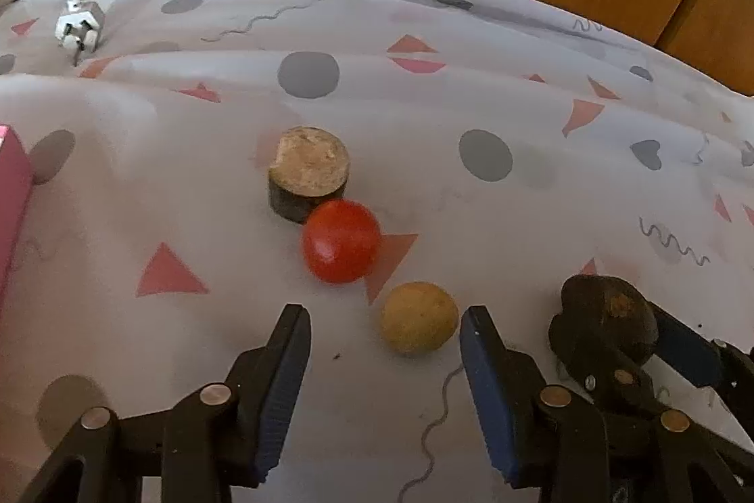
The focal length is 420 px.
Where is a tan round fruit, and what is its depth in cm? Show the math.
Position in the image: (420, 315)
Edges: (419, 281), (419, 353)
Apparent size = 353 - 281 = 72 px
Real size ≈ 2.5 cm
Depth = focal length · real size / apparent size = 420 · 2.5 / 72 = 14.6 cm
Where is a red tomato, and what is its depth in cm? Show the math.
Position in the image: (341, 233)
Edges: (330, 282), (350, 201)
Apparent size = √((350 - 330)² + (282 - 201)²) = 83 px
Real size ≈ 3.0 cm
Depth = focal length · real size / apparent size = 420 · 3.0 / 83 = 15.2 cm
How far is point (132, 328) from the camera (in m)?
0.119
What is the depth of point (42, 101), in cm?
15.5
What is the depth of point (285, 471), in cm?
10.6
